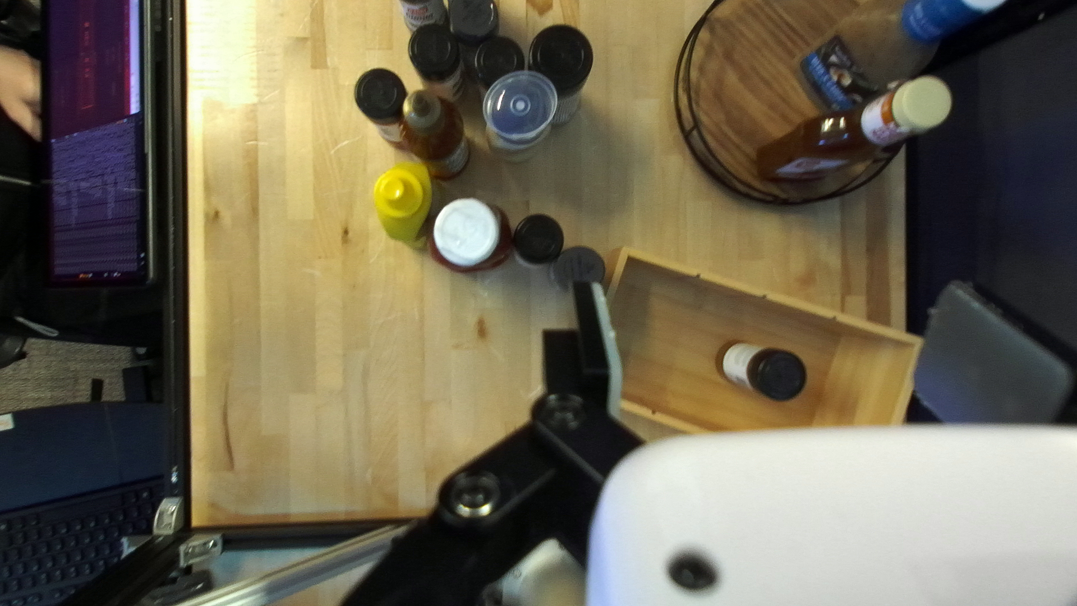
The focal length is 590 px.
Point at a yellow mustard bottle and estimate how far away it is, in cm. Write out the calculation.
Pixel: (401, 188)
Edge pixels: (397, 240), (406, 162)
Apparent size = sqrt((406 - 397)**2 + (240 - 162)**2) = 79 px
True size ~ 6.9 cm
Depth = focal length * true size / apparent size = 590 * 6.9 / 79 = 51.5 cm
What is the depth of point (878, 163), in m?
0.615
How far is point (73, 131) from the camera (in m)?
0.658
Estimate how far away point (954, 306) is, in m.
0.143
